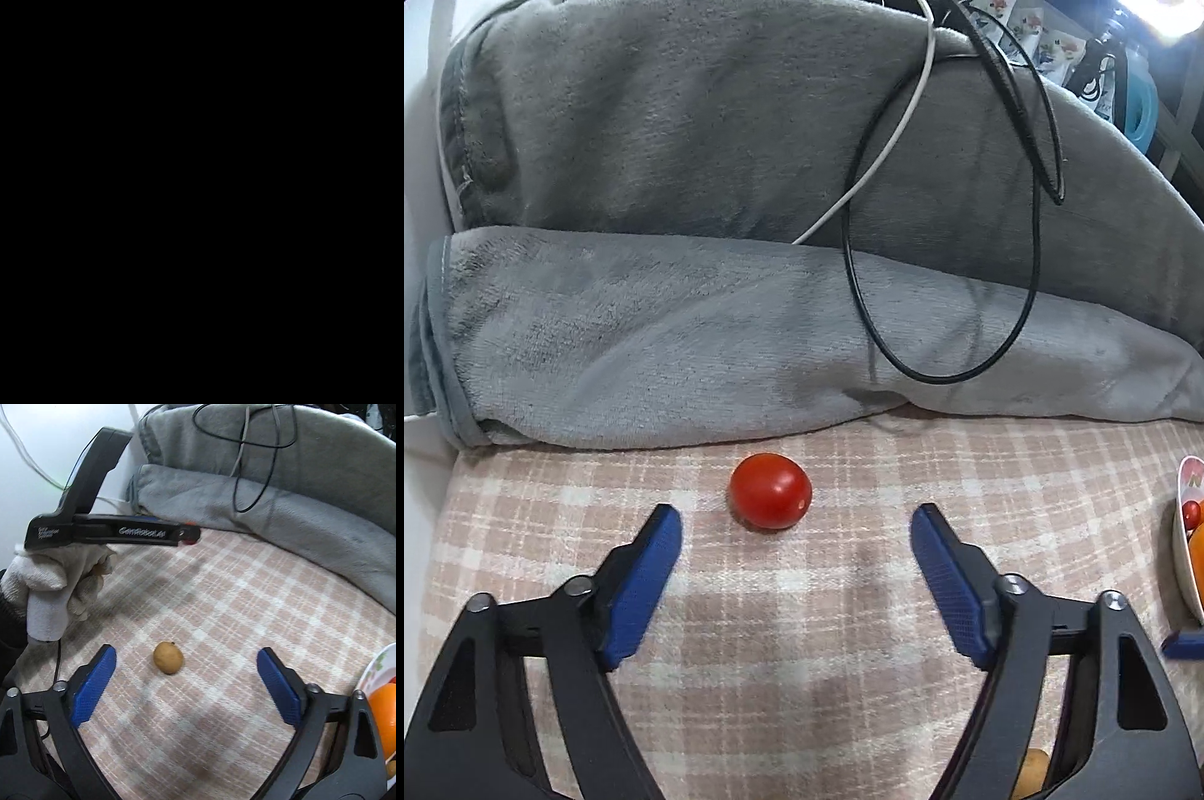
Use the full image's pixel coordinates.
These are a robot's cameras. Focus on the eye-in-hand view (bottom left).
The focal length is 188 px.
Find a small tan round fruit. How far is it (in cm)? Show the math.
Location: (167, 657)
Edge pixels: (157, 644), (179, 671)
Span in pixels = √((179 - 157)² + (671 - 644)²) = 35 px
Physical span ≈ 3.1 cm
Distance from the camera = focal length · physical span / span in pixels = 188 · 3.1 / 35 = 16.7 cm
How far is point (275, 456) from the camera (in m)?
0.176
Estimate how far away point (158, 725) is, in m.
0.138
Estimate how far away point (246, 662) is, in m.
0.160
